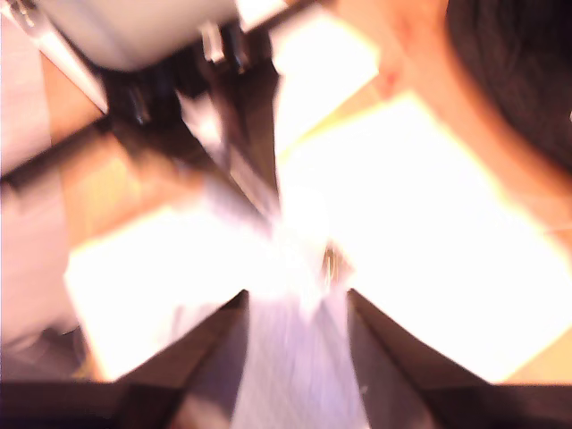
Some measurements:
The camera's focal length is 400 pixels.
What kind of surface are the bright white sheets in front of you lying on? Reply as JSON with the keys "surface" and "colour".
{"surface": "tabletop", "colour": "orange-brown"}
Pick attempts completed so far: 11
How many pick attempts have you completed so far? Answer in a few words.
11 pick attempts
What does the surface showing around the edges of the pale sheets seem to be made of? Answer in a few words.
Wood, or something wood-like
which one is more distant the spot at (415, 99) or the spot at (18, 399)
the spot at (415, 99)
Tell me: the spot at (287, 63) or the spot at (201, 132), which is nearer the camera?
the spot at (201, 132)
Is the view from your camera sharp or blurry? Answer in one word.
Blurry
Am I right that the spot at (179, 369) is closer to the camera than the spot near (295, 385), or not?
yes
